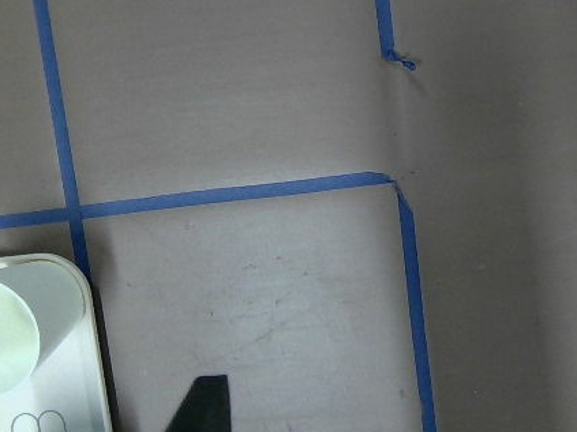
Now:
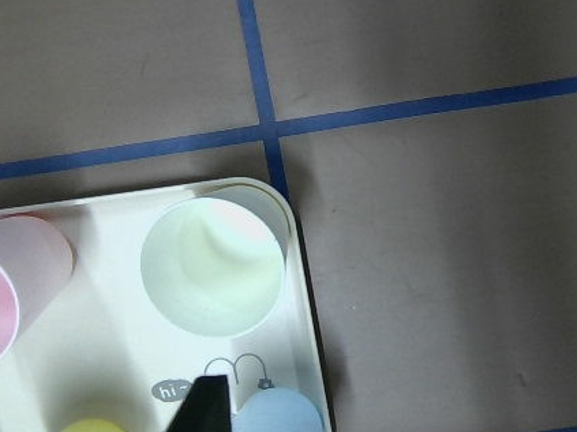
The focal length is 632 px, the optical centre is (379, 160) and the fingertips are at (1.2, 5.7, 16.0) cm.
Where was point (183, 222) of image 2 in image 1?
out of view
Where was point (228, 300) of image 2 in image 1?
[12, 363]
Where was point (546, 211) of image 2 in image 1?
[316, 290]
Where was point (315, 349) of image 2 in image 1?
[106, 408]
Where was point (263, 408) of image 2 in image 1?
out of view
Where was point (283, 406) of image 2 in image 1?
out of view
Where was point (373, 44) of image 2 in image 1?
[165, 142]
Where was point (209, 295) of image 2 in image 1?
out of view
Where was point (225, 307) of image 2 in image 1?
[8, 369]
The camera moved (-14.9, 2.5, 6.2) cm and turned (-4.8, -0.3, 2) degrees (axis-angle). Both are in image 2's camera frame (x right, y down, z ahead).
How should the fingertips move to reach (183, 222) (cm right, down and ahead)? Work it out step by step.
Match in image 1: out of view, so can't triangulate
Depth ~ 38.9 cm
Right of the camera = (x - centre x) * depth / focal length = (183 - 379) * 38.9 / 632 = -12.1 cm
Down from the camera = (y - centre y) * depth / focal length = (222 - 160) * 38.9 / 632 = 3.8 cm
From the fingertips = (right, down, depth) - fingertips = (-12.1, 3.8, 38.9) - (1.2, 5.7, 16.0) = (-13.3, -1.9, 22.9) cm
Is that point where the fingertips would close? no
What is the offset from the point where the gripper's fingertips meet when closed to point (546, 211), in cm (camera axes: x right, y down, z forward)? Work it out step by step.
Match in image 1: (316, 290)
Lens distortion: small
Without the rotation = (316, 290) rotated by (4.8, 0.3, -2) degrees = (324, 238)
Shift in x = 324 - 546 = -222 px
Pixels from centre = 324 - 379 = -55 px
Depth = (focal length * move right - pixels from centre * move ahead) / shift = (632 * (-14.9) - (-55) * 6.2) / (-222) = (-9416.8 - (-341)) / (-222) = -9075.8 / (-222) = 40.9 cm
Right of the camera = (x - centre x) * depth / focal length = (546 - 379) * 40.9 / 632 = 10.8 cm
Down from the camera = (y - centre y) * depth / focal length = (211 - 160) * 40.9 / 632 = 3.3 cm
From the fingertips = (right, down, depth) - fingertips = (10.8, 3.3, 40.9) - (1.2, 5.7, 16.0) = (9.6, -2.4, 24.9) cm
Is that point where the fingertips would close? no
